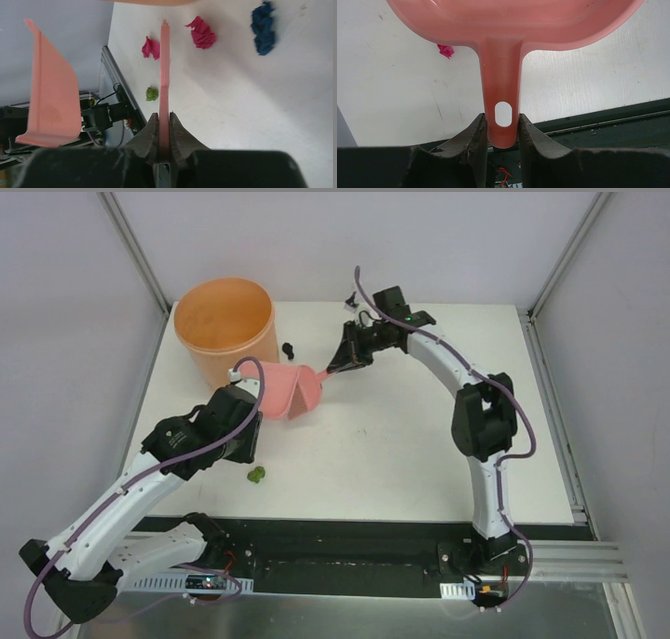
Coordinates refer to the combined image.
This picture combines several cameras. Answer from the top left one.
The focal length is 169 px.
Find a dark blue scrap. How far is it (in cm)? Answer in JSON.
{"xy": [263, 33], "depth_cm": 19.4}
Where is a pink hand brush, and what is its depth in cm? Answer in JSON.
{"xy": [164, 75], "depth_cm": 13.1}
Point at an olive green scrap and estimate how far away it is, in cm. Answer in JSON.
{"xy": [151, 94], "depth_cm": 42.7}
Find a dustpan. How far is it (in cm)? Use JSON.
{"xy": [51, 90], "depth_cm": 21.7}
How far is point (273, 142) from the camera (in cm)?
22.2
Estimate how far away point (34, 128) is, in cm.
18.1
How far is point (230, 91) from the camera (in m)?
0.263
